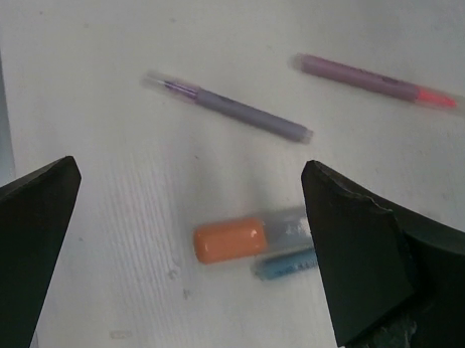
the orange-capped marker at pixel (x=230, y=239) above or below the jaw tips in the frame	Below.
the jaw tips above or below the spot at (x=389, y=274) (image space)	Above.
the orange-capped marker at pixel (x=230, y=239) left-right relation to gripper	Right.
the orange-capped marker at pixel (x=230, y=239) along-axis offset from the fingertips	2.0 cm.
